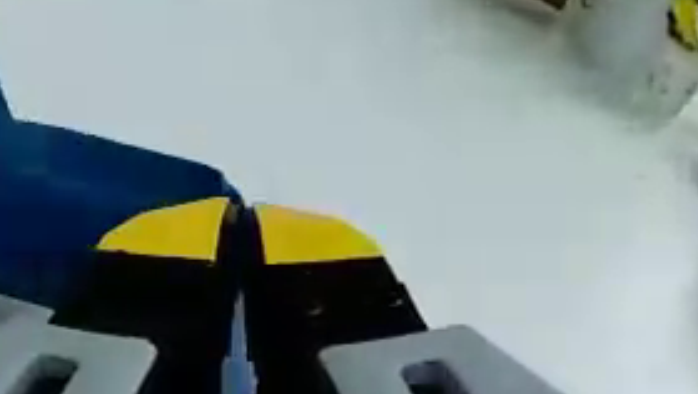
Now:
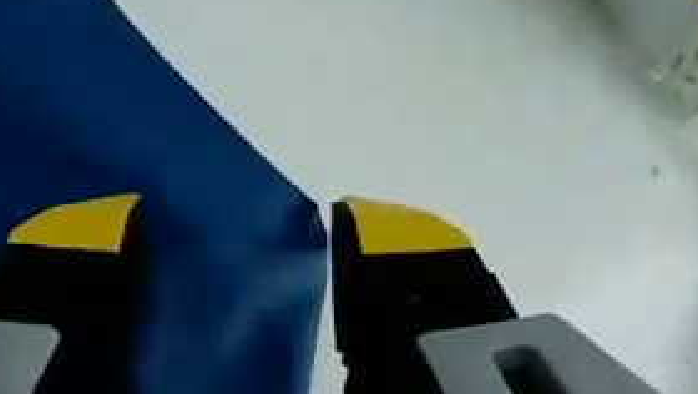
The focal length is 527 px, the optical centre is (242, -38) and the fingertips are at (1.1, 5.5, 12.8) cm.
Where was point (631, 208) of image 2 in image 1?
[619, 211]
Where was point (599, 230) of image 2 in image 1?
[597, 234]
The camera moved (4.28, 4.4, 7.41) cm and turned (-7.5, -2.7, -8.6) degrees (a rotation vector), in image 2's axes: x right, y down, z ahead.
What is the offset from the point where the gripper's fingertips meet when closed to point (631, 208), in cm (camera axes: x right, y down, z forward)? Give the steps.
In image 1: (619, 211)
Lens distortion: too large to triangulate
Estimated depth ≈ 23.0 cm
Right of the camera ≈ 23.9 cm
Down from the camera ≈ 15.1 cm
Offset = (right, down, depth) − fingertips = (23.9, 15.1, 23.0) − (1.1, 5.5, 12.8) = (22.8, 9.6, 10.2) cm
Between the fingers? no
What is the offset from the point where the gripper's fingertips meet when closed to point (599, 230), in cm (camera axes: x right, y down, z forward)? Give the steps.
In image 1: (597, 234)
Lens distortion: too large to triangulate
Estimated depth ≈ 20.8 cm
Right of the camera ≈ 19.3 cm
Down from the camera ≈ 14.5 cm
Offset = (right, down, depth) − fingertips = (19.3, 14.5, 20.8) − (1.1, 5.5, 12.8) = (18.2, 9.0, 8.0) cm
Between the fingers? no
